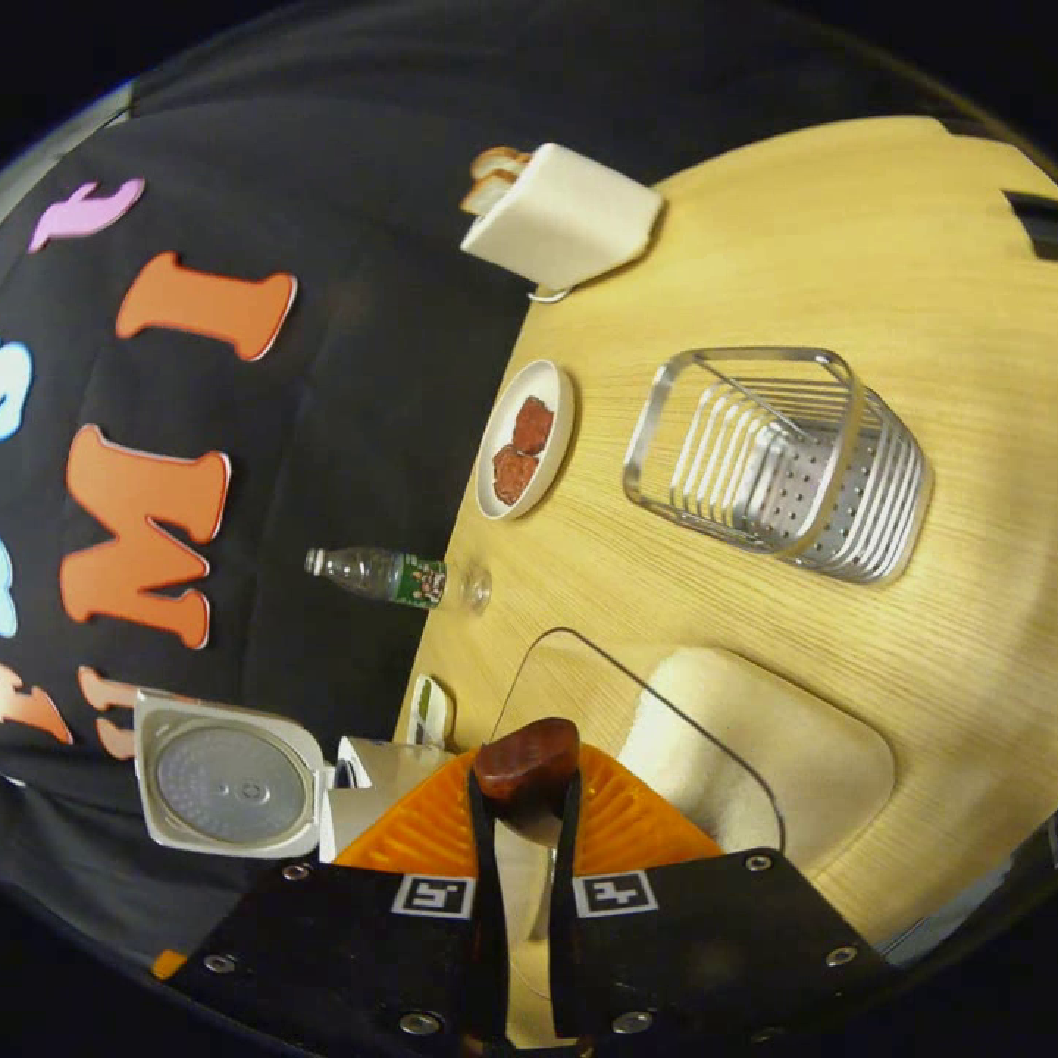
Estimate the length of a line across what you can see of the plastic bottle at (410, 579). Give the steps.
True span ≈ 21.8 cm
Opposite edges: (307, 560), (489, 594)
Apparent span = sqrt((489 - 307)^2 + (594 - 560)^2) = 185 px
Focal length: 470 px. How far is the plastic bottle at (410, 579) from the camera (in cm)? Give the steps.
Depth = focal length * true span / apparent span = 470 * 21.8 / 185 = 55.4 cm
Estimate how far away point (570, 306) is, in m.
0.525
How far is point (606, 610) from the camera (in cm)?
36.0
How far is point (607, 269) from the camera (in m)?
0.414
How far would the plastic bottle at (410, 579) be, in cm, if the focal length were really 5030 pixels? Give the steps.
Depth = focal length * true span / apparent span = 5030 * 21.8 / 185 = 592.7 cm
